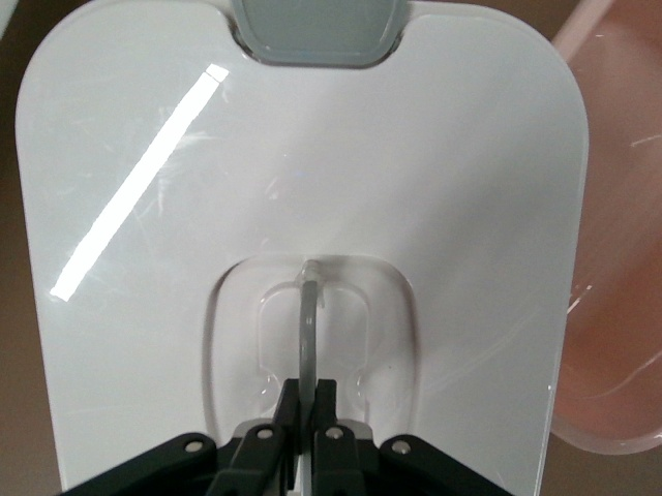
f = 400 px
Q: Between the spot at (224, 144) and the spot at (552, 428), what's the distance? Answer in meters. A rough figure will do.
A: Roughly 0.30 m.
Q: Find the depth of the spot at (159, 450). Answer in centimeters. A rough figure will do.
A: Its depth is about 11 cm.
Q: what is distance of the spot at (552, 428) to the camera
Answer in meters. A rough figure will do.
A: Depth: 0.29 m.
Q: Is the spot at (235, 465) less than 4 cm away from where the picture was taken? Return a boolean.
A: false
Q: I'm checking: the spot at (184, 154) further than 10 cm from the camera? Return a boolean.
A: true
